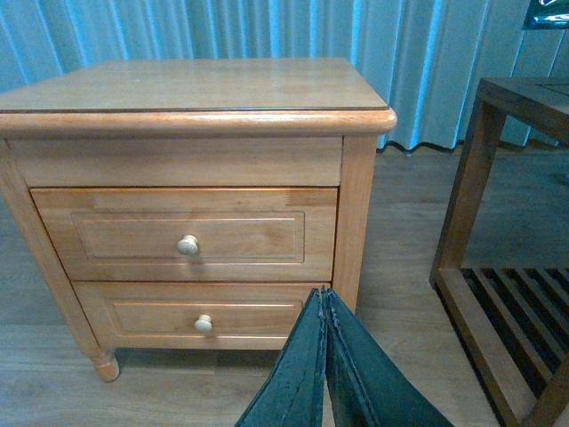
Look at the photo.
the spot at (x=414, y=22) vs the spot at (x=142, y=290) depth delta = 75.6 cm
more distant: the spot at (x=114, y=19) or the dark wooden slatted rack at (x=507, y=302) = the spot at (x=114, y=19)
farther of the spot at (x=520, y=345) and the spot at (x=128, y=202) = the spot at (x=520, y=345)
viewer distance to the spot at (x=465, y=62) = 129.9 cm
